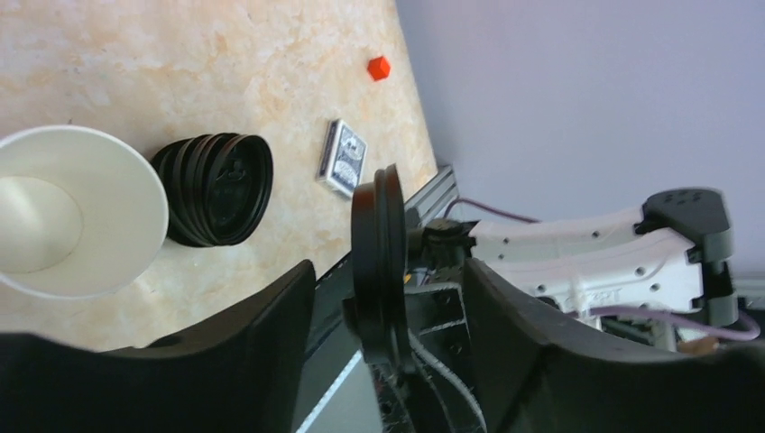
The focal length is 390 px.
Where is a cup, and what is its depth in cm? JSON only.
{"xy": [83, 200], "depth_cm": 26.6}
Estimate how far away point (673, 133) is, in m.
0.648
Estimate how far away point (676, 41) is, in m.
0.597
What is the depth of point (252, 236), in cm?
39.8
